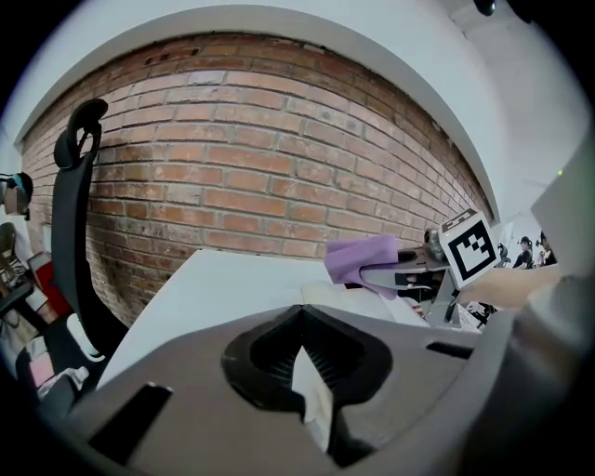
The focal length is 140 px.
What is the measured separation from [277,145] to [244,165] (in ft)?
0.343

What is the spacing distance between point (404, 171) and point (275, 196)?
493mm

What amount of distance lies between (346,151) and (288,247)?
0.349 meters

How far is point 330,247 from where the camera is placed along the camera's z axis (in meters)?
0.234

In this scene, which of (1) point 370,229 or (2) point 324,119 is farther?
(1) point 370,229

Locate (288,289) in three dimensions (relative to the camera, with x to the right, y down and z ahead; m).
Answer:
(-0.023, 0.122, 0.314)

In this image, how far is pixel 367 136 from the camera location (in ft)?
1.204

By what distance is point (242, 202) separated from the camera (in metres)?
0.366

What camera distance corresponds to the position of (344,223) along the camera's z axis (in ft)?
1.486

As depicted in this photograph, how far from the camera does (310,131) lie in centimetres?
33.6

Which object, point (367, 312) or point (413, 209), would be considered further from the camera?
point (413, 209)

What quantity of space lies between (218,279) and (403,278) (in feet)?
1.150

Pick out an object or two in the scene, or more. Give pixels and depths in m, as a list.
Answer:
- cloth (363, 258): 0.208 m
- phone (352, 285): 0.242 m

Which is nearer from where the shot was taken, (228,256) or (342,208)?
(228,256)

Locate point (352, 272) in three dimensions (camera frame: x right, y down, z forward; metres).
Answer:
(0.093, 0.062, 0.230)

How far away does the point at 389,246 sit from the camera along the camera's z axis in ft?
0.614

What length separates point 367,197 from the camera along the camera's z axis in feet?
1.438

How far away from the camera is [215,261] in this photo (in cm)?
34.2
